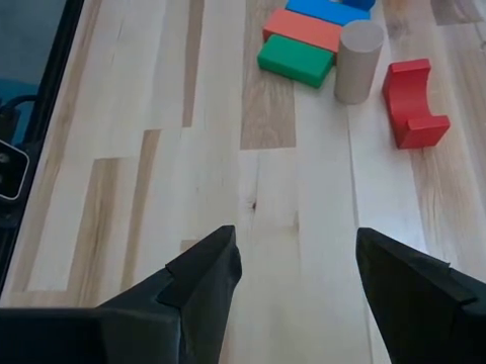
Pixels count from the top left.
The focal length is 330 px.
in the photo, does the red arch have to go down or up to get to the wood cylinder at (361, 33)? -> Up
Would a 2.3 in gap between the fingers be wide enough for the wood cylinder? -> Yes
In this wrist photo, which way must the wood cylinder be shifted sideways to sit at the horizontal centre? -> Left
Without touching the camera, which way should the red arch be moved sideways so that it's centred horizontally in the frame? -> Left
